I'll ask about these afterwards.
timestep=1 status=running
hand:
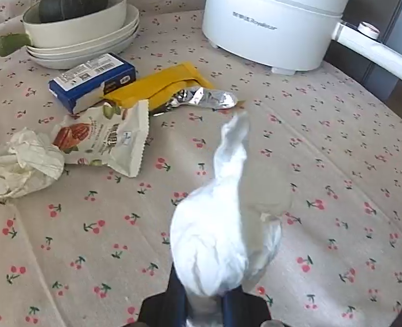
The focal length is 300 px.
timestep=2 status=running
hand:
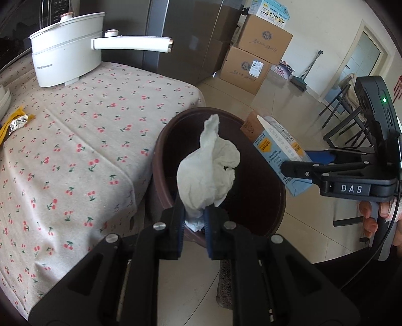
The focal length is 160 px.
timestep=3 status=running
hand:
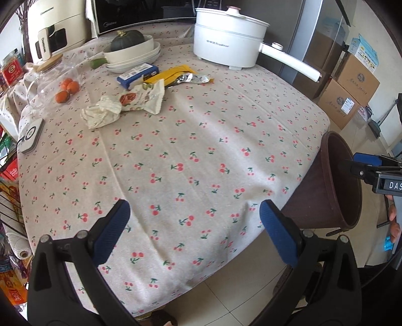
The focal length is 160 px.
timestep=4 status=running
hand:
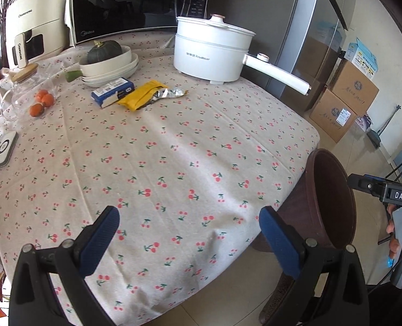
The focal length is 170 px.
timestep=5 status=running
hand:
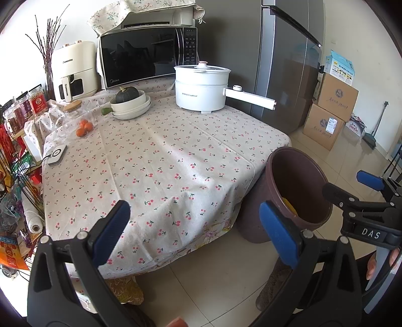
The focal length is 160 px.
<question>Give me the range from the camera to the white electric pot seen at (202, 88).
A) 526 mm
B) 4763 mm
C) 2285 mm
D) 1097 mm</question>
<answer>A) 526 mm</answer>
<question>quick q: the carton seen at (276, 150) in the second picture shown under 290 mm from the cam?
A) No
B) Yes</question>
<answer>B) Yes</answer>
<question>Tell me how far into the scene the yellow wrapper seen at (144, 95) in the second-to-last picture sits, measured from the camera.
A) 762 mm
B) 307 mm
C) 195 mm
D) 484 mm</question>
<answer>B) 307 mm</answer>
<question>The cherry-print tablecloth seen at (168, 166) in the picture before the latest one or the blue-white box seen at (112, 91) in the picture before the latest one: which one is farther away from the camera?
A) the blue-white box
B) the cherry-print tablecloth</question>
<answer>A) the blue-white box</answer>
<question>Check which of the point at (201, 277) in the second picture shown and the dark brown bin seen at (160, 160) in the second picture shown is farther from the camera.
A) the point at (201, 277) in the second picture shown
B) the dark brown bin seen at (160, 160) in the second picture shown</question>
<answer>A) the point at (201, 277) in the second picture shown</answer>
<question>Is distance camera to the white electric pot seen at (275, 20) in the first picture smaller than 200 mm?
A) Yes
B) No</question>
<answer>B) No</answer>
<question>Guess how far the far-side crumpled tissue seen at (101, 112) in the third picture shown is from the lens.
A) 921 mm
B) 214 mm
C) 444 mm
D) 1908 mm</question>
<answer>B) 214 mm</answer>
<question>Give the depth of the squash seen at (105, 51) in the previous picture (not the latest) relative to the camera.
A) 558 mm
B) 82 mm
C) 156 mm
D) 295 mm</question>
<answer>D) 295 mm</answer>
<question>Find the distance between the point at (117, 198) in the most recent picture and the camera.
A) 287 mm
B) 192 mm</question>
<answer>A) 287 mm</answer>
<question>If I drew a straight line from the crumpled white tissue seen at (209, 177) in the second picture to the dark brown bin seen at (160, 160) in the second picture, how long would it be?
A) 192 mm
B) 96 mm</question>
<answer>B) 96 mm</answer>
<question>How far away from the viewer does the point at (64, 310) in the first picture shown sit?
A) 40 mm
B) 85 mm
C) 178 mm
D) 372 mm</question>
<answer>C) 178 mm</answer>
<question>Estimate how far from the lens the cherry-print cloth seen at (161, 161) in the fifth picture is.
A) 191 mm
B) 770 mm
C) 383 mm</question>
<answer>C) 383 mm</answer>
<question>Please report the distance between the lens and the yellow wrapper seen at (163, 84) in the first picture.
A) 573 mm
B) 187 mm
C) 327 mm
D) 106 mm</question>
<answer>C) 327 mm</answer>
